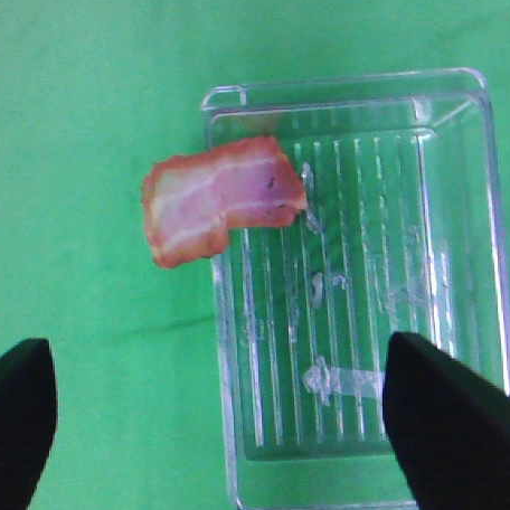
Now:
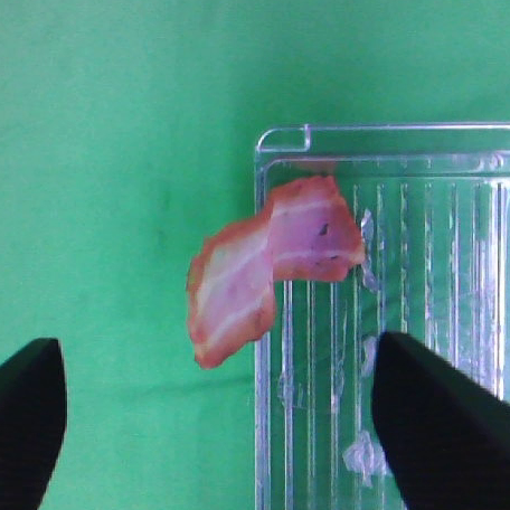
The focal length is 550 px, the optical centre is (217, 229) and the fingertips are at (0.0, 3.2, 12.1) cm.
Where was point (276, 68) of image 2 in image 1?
[220, 49]
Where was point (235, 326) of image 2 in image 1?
[188, 241]
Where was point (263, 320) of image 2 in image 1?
[215, 243]
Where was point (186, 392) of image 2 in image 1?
[162, 332]
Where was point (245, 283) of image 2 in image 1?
[195, 208]
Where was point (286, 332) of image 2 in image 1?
[246, 275]
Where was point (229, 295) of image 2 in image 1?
[181, 214]
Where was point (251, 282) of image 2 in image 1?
[200, 208]
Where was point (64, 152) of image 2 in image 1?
[42, 130]
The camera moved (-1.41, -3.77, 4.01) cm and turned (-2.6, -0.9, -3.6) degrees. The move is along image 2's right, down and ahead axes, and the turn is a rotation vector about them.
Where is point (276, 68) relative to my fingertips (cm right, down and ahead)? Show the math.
In image 1: (220, 49)
Lens distortion: small
Corrected for the turn = (220, 49) rotated by (2.6, 0.9, 3.6) degrees = (241, 22)
Shift in y = 22 - 68 = -46 px
Pixels from centre = 22 - 229 = -207 px
Depth = (focal length * move down - pixels from centre * move ahead) / shift = (550 * (-3.77) - (-207) * 4.01) / (-46) = (-2073.5 - (-830.07)) / (-46) = -1243.43 / (-46) = 27.0 cm
Right of the camera = (x - centre x) * depth / focal length = (276 - 217) * 27.0 / 550 = 2.9 cm
Down from the camera = (y - centre y) * depth / focal length = (68 - 229) * 27.0 / 550 = -7.9 cm
From the fingertips = (right, down, depth) - fingertips = (2.9, -7.9, 27.0) - (0.0, 3.2, 12.1) = (2.9, -11.1, 14.9) cm
Is that point where the fingertips would close? no
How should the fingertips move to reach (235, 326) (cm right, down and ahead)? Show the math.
In image 1: (188, 241)
Lens distortion: small
Corrected for the turn = (188, 241) rotated by (2.6, 0.9, 3.6) degrees = (197, 214)
Shift in y = 214 - 326 = -112 px
Pixels from centre = 214 - 229 = -15 px
Depth = (focal length * move down - pixels from centre * move ahead) / shift = (550 * (-3.77) - (-15) * 4.01) / (-112) = (-2073.5 - (-60.15)) / (-112) = -2013.35 / (-112) = 18.0 cm
Right of the camera = (x - centre x) * depth / focal length = (235 - 217) * 18.0 / 550 = 0.6 cm
Down from the camera = (y - centre y) * depth / focal length = (326 - 229) * 18.0 / 550 = 3.2 cm
From the fingertips = (right, down, depth) - fingertips = (0.6, 3.2, 18.0) - (0.0, 3.2, 12.1) = (0.6, 0.0, 5.9) cm
Is that point where the fingertips would close? no
